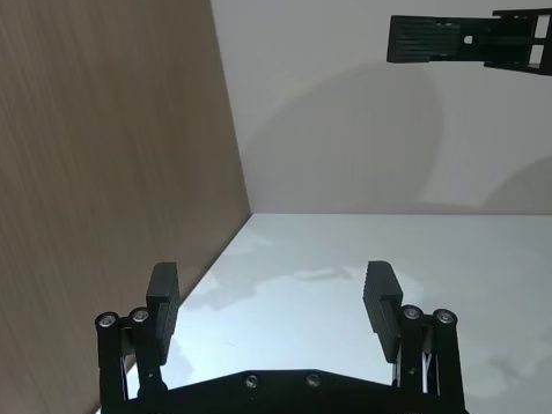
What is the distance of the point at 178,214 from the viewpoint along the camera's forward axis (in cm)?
62.6

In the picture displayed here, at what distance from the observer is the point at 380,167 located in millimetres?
740

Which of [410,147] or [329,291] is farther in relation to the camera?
[410,147]

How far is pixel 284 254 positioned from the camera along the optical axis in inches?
28.04

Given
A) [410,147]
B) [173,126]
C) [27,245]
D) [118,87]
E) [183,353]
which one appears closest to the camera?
[27,245]

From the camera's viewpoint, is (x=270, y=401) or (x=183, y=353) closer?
(x=270, y=401)

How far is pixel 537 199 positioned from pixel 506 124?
0.425 feet

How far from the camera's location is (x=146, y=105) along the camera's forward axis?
1.792 ft

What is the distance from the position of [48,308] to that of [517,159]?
639mm

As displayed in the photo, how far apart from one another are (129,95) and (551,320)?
1.726 ft

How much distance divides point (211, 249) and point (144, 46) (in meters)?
0.322

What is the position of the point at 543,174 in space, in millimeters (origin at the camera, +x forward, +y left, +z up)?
(671, -387, 48)

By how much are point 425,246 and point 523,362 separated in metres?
0.234

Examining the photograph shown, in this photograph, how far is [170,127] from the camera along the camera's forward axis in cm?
59.8

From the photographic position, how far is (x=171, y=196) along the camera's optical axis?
0.608m

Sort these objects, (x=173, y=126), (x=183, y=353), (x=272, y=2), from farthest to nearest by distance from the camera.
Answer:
(x=272, y=2) > (x=173, y=126) > (x=183, y=353)

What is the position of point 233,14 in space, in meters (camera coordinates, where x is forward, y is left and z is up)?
(0.684, 0.066, 0.297)

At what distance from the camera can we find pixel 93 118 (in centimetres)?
46.2

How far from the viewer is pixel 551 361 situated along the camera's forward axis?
1.480 feet

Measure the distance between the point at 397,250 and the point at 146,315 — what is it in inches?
22.09

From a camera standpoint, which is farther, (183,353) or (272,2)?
(272,2)

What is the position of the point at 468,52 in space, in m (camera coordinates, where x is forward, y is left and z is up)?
(0.192, -0.081, 0.065)

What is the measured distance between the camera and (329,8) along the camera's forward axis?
64.0cm
